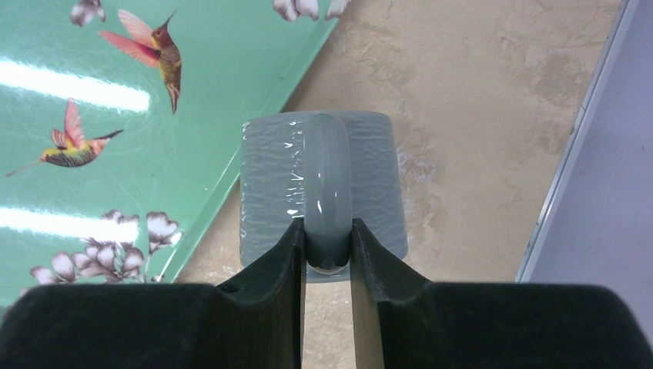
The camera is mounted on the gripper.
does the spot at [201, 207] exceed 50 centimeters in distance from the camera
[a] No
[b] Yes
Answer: a
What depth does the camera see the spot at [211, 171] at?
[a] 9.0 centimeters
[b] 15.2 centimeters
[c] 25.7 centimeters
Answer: c
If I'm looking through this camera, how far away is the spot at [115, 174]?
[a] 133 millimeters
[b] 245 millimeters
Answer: b
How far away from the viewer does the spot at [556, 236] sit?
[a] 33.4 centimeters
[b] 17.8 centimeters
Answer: a
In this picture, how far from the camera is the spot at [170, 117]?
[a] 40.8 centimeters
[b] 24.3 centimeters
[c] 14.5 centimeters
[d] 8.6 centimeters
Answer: b
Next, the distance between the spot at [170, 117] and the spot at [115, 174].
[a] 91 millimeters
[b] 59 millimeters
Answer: b
